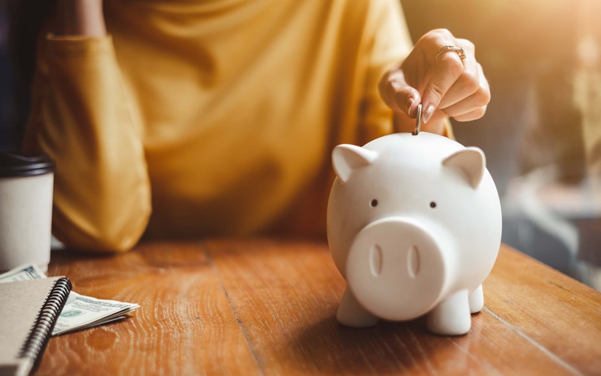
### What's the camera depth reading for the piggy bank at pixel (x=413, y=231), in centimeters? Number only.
62.5

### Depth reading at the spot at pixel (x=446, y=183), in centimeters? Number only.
64.8

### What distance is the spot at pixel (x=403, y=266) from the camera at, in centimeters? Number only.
63.2

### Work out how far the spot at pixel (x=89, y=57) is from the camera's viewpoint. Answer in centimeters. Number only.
92.8

